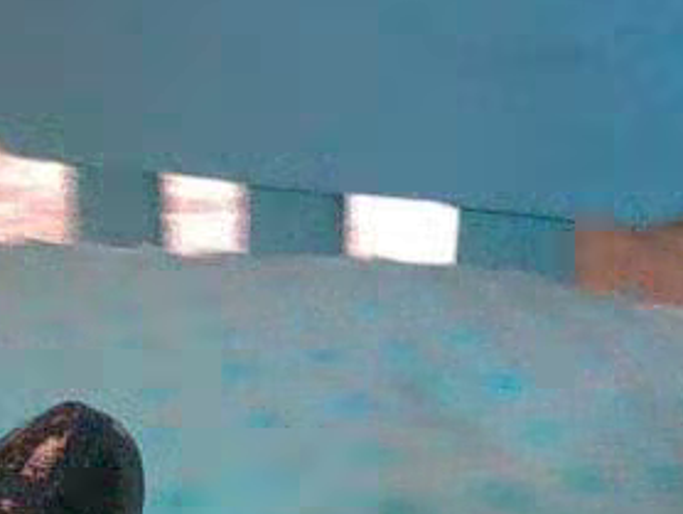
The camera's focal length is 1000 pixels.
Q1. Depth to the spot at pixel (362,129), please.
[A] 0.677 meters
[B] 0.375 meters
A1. B

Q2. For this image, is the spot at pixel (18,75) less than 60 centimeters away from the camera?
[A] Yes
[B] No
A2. A

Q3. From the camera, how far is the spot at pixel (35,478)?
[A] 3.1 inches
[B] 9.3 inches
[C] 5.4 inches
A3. A

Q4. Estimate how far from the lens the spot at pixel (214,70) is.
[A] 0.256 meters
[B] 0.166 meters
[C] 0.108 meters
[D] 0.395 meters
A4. D

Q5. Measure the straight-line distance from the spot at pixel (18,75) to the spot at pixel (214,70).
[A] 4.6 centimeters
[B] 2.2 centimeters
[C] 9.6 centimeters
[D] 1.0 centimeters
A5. C

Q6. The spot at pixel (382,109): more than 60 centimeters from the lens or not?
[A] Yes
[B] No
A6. B

